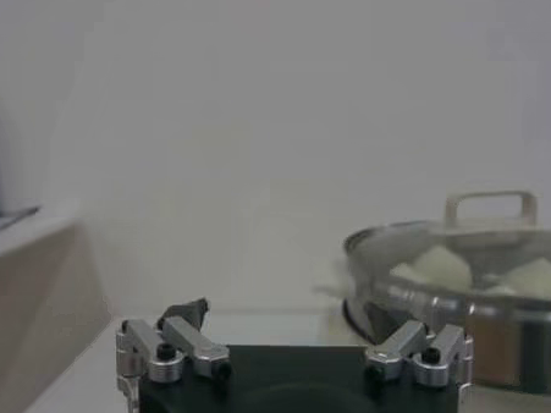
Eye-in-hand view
[INFO] the spot at (x=285, y=301) camera distance (cm): 78.5
[INFO] measured distance the spot at (x=158, y=155) to the spot at (x=535, y=314) (cm): 65.2
[INFO] the spot at (x=345, y=323) range from camera (cm): 43.5
[INFO] the spot at (x=378, y=28) distance to camera (cm): 71.4
[INFO] the spot at (x=285, y=301) to the spot at (x=378, y=28) straight line (cm): 53.0
[INFO] lens-to-spot at (x=313, y=326) distance (cm): 71.8
